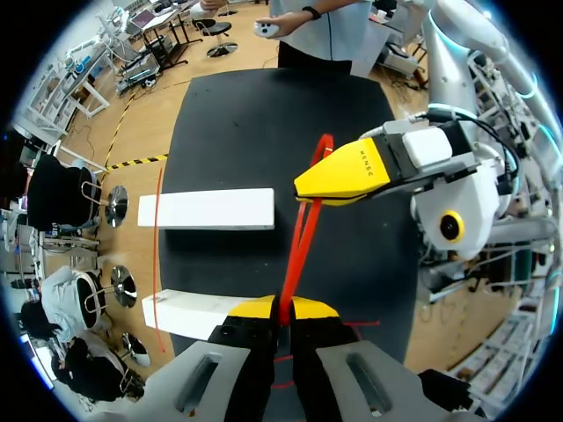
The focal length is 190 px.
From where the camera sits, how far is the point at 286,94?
46.5cm

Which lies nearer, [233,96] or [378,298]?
[378,298]

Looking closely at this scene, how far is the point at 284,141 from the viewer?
17.39 inches

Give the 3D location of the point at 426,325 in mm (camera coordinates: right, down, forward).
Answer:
(1369, 1059, 1193)

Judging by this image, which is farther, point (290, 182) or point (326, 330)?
point (290, 182)

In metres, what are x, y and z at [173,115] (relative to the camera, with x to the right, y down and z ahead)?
(-1.019, -0.927, 1.286)

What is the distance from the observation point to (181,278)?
0.38 meters

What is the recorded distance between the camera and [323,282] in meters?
0.40

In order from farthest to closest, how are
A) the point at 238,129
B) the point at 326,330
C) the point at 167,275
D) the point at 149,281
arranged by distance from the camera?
1. the point at 149,281
2. the point at 238,129
3. the point at 167,275
4. the point at 326,330

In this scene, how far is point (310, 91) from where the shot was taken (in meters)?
0.47

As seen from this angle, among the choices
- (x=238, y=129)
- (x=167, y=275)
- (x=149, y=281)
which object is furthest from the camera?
(x=149, y=281)

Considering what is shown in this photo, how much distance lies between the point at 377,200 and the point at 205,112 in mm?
536

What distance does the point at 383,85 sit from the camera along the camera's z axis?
57.82 inches

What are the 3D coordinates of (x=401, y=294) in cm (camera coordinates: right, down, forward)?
(31.4, 21.1, 40.4)

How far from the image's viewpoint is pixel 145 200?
29.5cm

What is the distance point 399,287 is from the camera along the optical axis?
40.7 centimetres

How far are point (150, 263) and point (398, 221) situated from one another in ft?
5.09

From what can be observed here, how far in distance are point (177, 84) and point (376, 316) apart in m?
2.34

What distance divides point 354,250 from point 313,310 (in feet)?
1.20

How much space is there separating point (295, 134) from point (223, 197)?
0.26 metres

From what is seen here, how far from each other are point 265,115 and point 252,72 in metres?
0.21

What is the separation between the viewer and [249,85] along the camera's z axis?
0.47 meters

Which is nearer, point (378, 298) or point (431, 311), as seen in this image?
point (378, 298)
